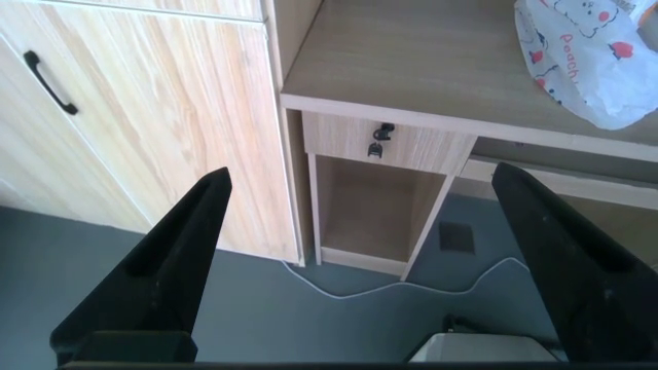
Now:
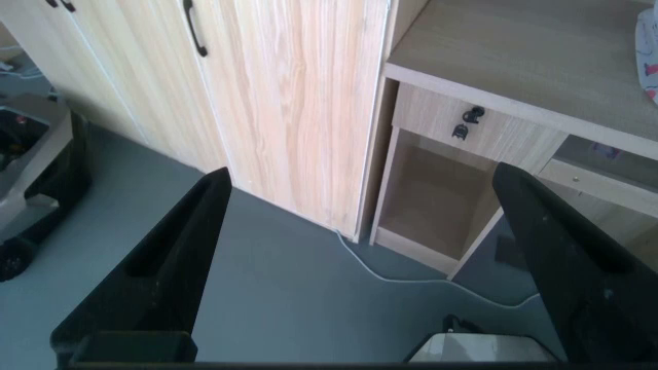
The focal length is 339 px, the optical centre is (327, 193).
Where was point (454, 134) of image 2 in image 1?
[370, 152]
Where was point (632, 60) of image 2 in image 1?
[518, 49]
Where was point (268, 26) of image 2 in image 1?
[139, 72]
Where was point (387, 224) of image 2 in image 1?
[329, 243]
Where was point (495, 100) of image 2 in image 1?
[400, 115]
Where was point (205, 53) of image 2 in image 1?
[74, 111]
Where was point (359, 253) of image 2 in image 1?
[309, 277]
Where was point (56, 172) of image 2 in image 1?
out of view
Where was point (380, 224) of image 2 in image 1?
[323, 244]
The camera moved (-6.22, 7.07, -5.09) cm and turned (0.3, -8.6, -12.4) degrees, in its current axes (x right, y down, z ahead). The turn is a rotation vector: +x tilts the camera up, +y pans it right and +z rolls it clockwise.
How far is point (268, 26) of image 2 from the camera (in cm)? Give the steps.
Match in image 1: (139, 72)
Lens distortion: small
Without the rotation = (139, 72) rotated by (-0.3, 8.6, 12.4) degrees = (228, 51)
Parallax in x = 228 - 268 = -40 px
Pixels from centre = 228 - 327 = -99 px
Depth = (focal length · move right - pixels from centre · move ahead) / parallax = (339 · (-6.22) - (-99) · (-5.09)) / (-40) = (-2108.58 - 503.91) / (-40) = -2612.49 / (-40) = 65.3 cm
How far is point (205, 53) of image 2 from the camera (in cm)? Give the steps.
Match in image 1: (74, 111)
Lens distortion: small
Without the rotation = (74, 111) rotated by (-0.3, 8.6, 12.4) degrees = (166, 77)
Parallax in x = 166 - 205 = -39 px
Pixels from centre = 166 - 327 = -161 px
Depth = (focal length · move right - pixels from centre · move ahead) / parallax = (339 · (-6.22) - (-161) · (-5.09)) / (-39) = (-2108.58 - 819.49) / (-39) = -2928.07 / (-39) = 75.1 cm
